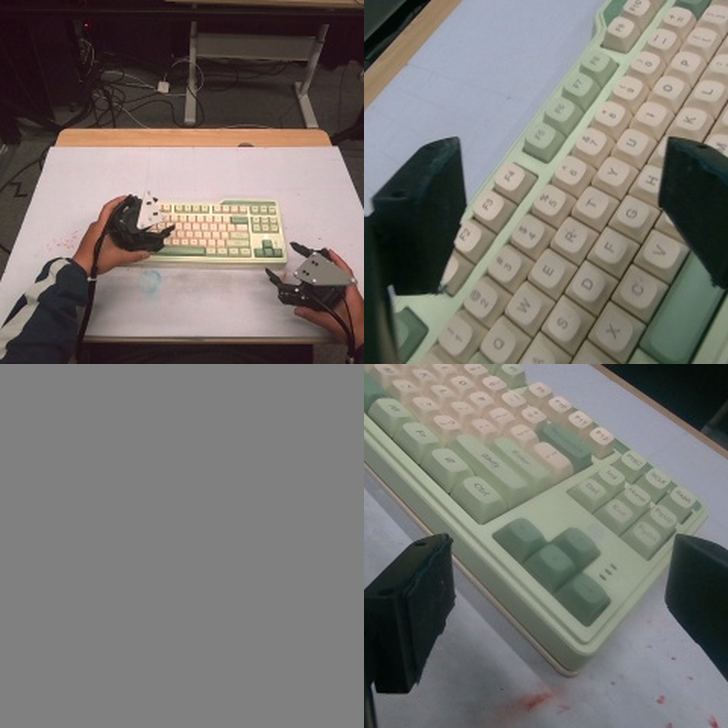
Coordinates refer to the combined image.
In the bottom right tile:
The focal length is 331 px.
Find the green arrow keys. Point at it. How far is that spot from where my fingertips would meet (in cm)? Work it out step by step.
Where the fingertips would meet: at (560, 565), depth ≈ 11.2 cm
Green arrow keys: at (555, 564), depth ≈ 14.0 cm
Forward = object depth - fingertip depth = 14.0 - 11.2 = 2.8 cm
Right of the fingertips ≈ 0.0 cm
Down from the fingertips ≈ 0.2 cm
Distance = √(forward² + right² + down²) = √(2.8² + 0.0² + 0.2²) = 2.8 cm
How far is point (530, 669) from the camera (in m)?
0.138
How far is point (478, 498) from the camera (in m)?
0.152
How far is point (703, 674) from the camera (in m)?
0.169
